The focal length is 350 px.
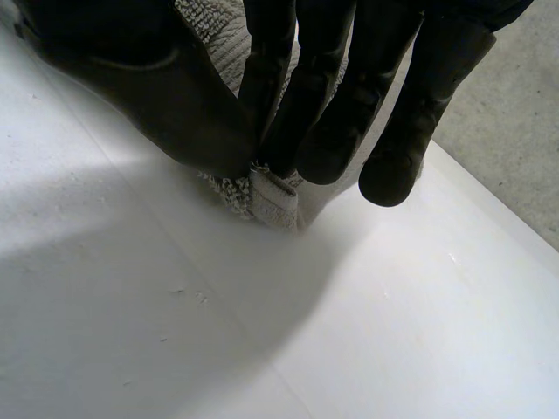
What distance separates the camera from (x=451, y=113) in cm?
54.0

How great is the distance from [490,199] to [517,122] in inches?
4.61

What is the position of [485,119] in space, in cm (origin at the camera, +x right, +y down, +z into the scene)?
(31.7, -13.3, 51.8)

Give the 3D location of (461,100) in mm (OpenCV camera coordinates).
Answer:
(286, -164, 528)

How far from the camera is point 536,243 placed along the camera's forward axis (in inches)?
18.67

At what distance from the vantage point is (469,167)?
0.543 meters

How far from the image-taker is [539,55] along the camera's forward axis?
0.467 m

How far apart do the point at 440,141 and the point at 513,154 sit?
0.103 m

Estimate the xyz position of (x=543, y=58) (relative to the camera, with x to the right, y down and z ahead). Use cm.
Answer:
(36.5, -20.3, 46.5)

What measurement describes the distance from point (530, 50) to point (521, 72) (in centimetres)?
2.9

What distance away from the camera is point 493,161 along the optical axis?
0.524 metres

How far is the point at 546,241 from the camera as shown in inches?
20.06

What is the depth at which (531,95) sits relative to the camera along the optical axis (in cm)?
48.1

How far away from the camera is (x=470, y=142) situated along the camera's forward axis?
53.5 cm

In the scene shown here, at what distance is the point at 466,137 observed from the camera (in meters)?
0.536

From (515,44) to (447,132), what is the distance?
0.471 feet
